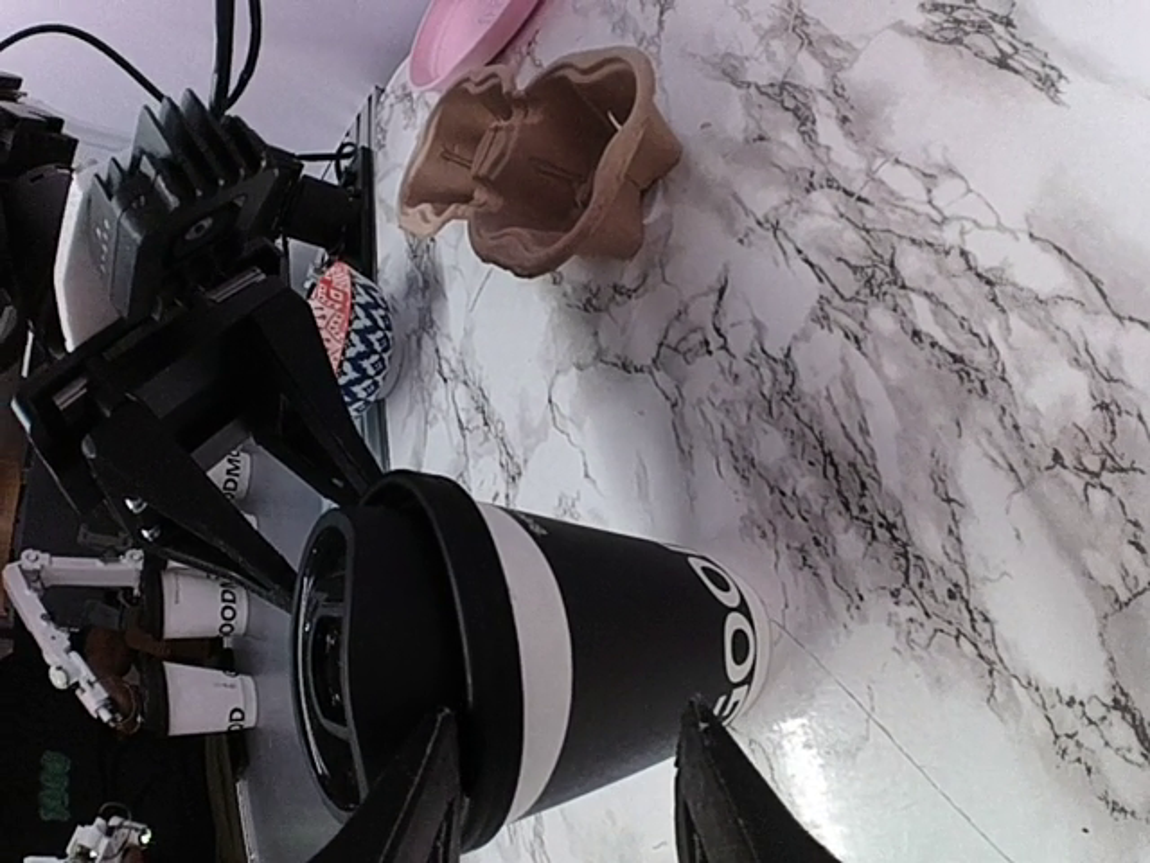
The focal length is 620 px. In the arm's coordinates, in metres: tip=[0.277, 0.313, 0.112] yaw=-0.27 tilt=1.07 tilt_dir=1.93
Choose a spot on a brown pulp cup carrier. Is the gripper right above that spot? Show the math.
Brown pulp cup carrier: pixel (545, 166)
Spot straight below the gripper: (823, 679)
Error right in the image ≈ -0.090 m
Error up in the image ≈ 0.228 m
Image right, in the arm's axes = (cos(yaw), sin(yaw)) = (cos(-0.27), sin(-0.27)) = (0.964, -0.267)
Image up, in the arm's axes = (-sin(yaw), cos(yaw)) = (0.267, 0.964)
Move = error right · image right + error up · image up = -0.090 · (0.964, -0.267) + 0.228 · (0.267, 0.964) = (-0.026, 0.244) m
Goal = tip + move = (0.277, 0.313) + (-0.026, 0.244) = (0.251, 0.557) m
Distance to move = √((-0.026)² + 0.244²) = 0.245 m
Lined up (within 0.02 m)? 0.245 ≥ 0.02, so no
